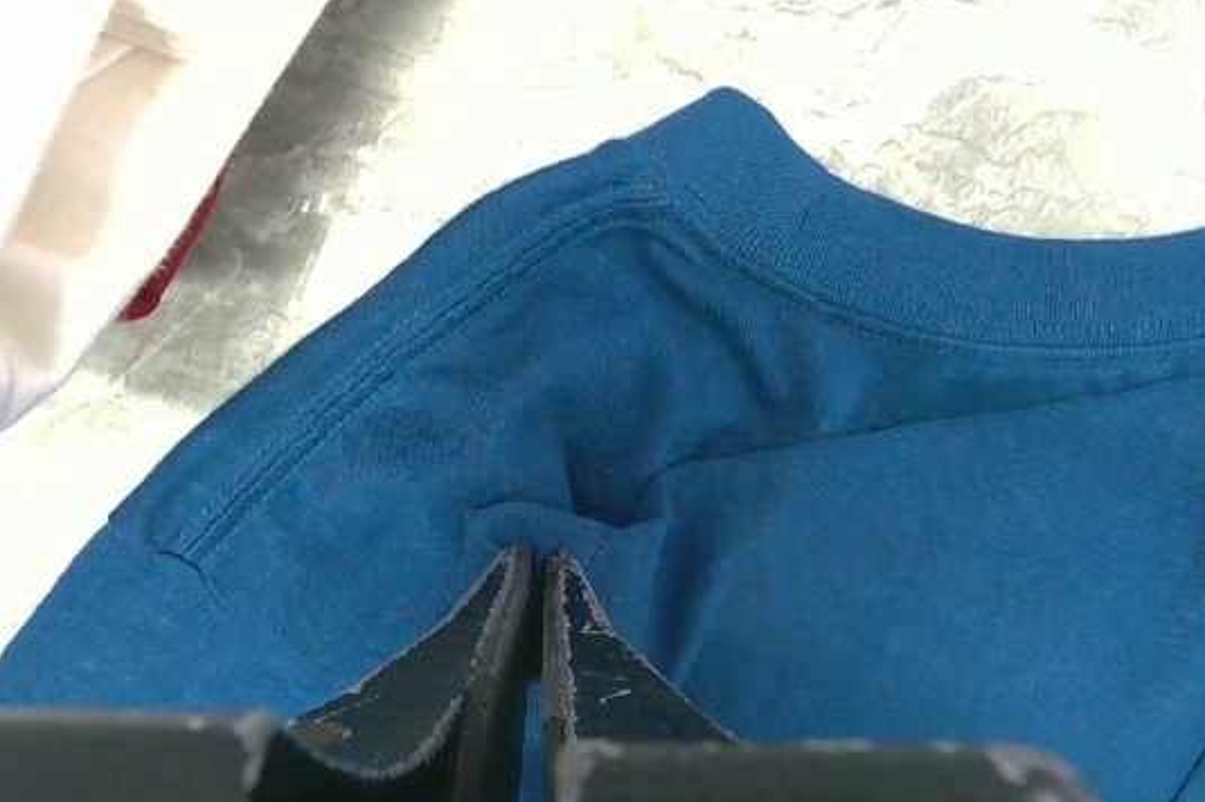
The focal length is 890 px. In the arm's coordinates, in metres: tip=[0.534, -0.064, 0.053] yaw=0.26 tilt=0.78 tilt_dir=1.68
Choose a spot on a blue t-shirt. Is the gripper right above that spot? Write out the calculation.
Blue t-shirt: pixel (899, 474)
Where the gripper would land: (524, 541)
Gap right in the image ≈ 0.077 m
Gap up in the image ≈ 0.014 m
Image right, in the arm's axes = (cos(yaw), sin(yaw)) = (cos(0.26), sin(0.26)) = (0.966, 0.257)
Image up, in the arm's axes = (-sin(yaw), cos(yaw)) = (-0.257, 0.966)
Move = gap right × image right + gap up × image up = 0.077 × (0.966, 0.257) + 0.014 × (-0.257, 0.966) = (0.071, 0.033) m
New position = tip + move = (0.534, -0.064) + (0.071, 0.033) = (0.605, -0.031) m
Distance to move = √(0.071² + 0.033²) = 0.078 m
Lined up (within 0.02 m)? 0.078 ≥ 0.02, so no
